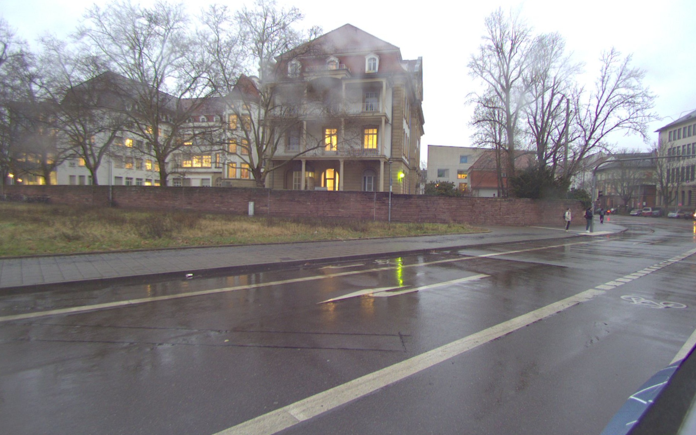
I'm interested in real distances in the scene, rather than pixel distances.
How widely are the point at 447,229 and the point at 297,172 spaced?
83.1 feet

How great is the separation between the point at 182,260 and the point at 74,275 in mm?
2331

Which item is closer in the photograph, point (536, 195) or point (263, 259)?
point (263, 259)

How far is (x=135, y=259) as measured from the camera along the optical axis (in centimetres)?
897

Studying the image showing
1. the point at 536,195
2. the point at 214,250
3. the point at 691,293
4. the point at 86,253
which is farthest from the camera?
the point at 536,195

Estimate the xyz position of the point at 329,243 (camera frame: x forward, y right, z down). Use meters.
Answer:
(13.47, -0.68, 0.89)

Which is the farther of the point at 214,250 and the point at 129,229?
the point at 129,229

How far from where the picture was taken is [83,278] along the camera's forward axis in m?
6.98

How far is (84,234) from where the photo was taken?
1085 cm

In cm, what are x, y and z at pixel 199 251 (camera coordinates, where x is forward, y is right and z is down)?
(1044, -412, 89)

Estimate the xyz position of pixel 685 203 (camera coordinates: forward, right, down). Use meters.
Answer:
(77.06, 66.38, -2.64)

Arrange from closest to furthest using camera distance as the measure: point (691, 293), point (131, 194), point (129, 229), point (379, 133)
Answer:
point (691, 293) → point (129, 229) → point (131, 194) → point (379, 133)

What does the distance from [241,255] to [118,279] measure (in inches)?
131

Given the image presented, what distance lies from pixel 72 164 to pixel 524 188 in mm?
68837

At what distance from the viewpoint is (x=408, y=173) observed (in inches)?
2056

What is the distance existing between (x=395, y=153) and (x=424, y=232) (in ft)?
82.7

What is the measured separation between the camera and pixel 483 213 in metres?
31.4

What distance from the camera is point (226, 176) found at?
6884cm

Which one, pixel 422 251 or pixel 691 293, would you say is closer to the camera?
pixel 691 293

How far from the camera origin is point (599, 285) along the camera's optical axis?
7.91 metres

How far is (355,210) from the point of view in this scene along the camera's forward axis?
31001 millimetres

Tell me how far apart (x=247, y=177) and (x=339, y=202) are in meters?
42.6

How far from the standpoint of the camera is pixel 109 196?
3866cm
